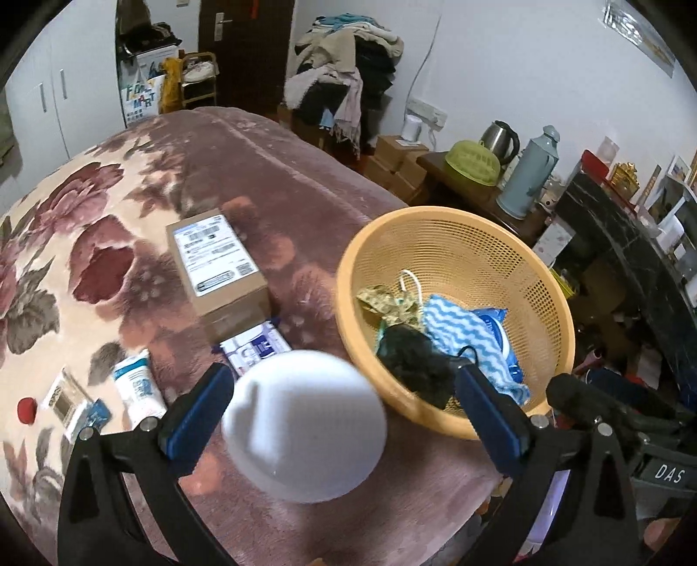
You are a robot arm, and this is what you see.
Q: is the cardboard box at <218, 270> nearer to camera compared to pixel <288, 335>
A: Yes
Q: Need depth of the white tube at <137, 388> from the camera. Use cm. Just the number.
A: 20.9
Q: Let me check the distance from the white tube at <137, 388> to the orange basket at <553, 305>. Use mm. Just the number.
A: 492
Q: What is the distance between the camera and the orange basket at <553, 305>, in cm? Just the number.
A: 26.2
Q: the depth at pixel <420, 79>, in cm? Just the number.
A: 115.4
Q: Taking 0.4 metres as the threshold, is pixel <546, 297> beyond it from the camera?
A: No
